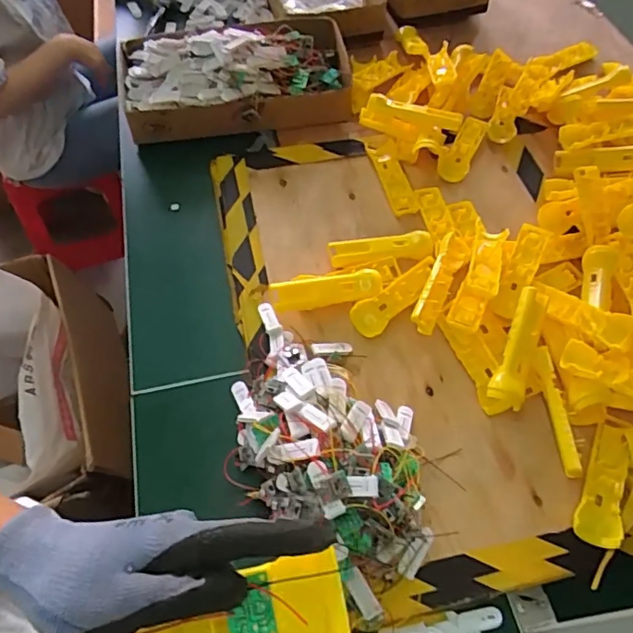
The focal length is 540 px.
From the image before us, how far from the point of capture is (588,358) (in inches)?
25.85

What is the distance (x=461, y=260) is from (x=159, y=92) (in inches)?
24.04

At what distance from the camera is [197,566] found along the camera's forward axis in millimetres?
288

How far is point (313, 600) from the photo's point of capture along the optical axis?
29.7cm

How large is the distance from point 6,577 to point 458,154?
33.43 inches

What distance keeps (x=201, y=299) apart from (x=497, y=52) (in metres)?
0.687

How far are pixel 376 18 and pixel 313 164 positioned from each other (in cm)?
38.5

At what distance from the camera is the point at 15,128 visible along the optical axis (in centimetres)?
120.0

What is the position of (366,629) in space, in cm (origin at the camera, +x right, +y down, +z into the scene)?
(5.2, 32.6, 56.5)

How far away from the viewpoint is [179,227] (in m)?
0.912

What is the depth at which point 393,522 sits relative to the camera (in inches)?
22.29

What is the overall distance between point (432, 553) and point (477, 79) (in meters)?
0.823

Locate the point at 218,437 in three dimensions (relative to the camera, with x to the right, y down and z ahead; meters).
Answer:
(-0.133, 0.164, 0.739)

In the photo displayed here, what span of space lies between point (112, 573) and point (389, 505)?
1.129 ft

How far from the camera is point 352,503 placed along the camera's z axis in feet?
1.815

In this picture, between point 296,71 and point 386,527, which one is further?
point 296,71

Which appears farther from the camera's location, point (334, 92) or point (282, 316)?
point (334, 92)

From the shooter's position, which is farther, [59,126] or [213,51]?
[59,126]

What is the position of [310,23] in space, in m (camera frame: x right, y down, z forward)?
(-0.012, -0.542, 1.003)

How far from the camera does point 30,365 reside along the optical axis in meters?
0.985

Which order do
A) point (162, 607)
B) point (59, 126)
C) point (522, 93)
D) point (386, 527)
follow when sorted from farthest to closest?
point (59, 126) → point (522, 93) → point (386, 527) → point (162, 607)

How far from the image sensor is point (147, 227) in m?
0.932

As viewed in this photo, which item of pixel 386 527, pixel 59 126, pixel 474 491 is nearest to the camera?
pixel 386 527
